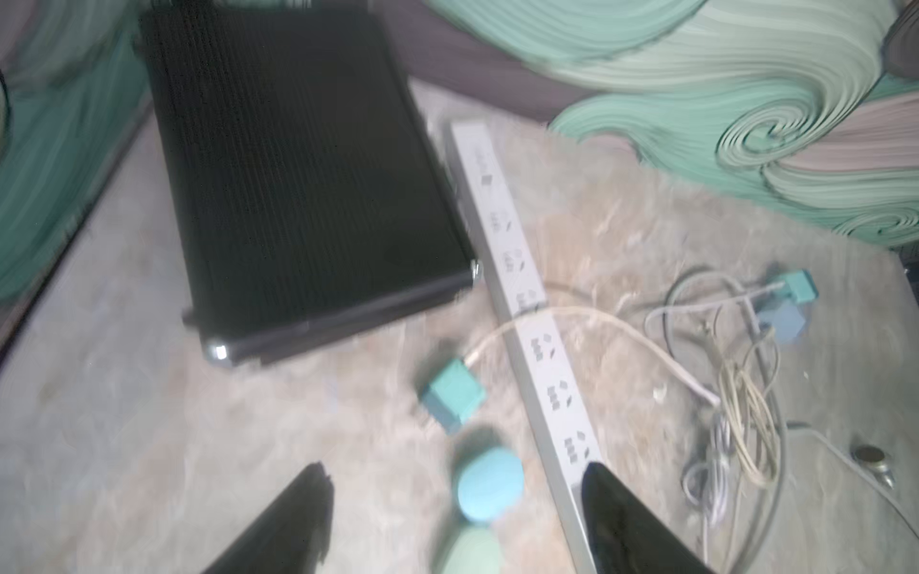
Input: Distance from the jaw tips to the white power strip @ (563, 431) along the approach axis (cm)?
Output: about 14.3 cm
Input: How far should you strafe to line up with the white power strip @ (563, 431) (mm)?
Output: right by 99 mm
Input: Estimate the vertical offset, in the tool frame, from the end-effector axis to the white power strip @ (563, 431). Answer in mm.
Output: down by 147 mm
